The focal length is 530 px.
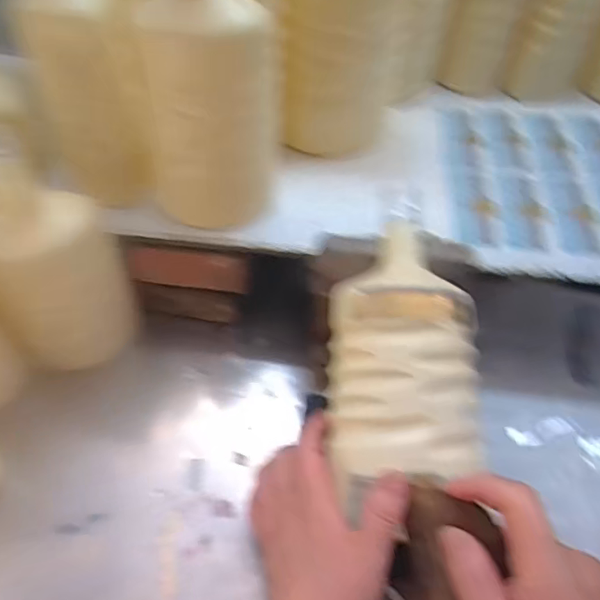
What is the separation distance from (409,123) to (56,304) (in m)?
0.388

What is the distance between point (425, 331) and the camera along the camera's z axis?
0.373 m

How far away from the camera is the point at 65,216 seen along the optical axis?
0.393 metres

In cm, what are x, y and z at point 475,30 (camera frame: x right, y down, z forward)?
(17.5, -27.2, 55.2)

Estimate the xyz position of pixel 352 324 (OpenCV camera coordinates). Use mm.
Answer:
(36, 18, 392)

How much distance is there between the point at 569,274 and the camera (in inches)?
17.60

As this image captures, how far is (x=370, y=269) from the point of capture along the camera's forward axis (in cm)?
41.7

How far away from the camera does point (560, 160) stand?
1.757 feet

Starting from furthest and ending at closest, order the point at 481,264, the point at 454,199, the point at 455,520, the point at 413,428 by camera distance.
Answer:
the point at 454,199
the point at 481,264
the point at 413,428
the point at 455,520

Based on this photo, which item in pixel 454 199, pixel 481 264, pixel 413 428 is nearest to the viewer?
pixel 413 428

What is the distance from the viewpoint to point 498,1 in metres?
0.529

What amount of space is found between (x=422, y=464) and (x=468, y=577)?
71 millimetres

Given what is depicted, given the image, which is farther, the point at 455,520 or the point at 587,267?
the point at 587,267

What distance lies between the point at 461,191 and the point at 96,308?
13.87 inches

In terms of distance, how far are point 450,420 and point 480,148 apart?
0.988 ft

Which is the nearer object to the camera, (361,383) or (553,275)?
(361,383)

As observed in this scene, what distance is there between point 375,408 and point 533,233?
0.224 meters

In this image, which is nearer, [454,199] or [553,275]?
[553,275]

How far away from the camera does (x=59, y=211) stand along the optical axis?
0.391 m

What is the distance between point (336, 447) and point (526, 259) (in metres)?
0.226

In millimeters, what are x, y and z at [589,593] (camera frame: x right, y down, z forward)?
(140, 144, 277)

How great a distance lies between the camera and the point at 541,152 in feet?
1.770

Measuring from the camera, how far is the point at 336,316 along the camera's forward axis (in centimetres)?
39.9
